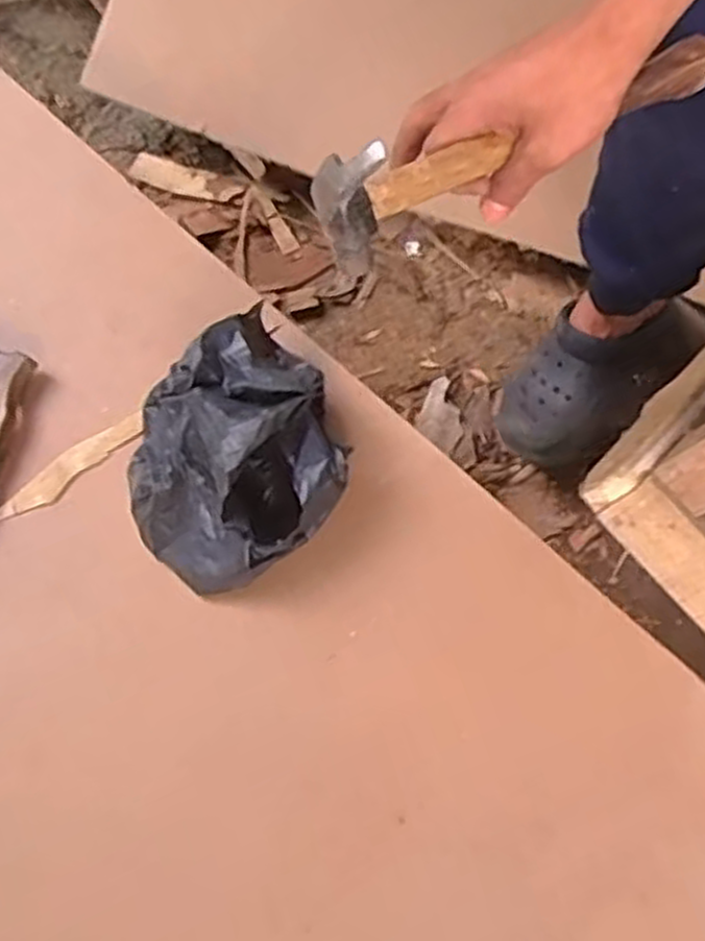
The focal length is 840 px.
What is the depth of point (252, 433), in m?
0.579
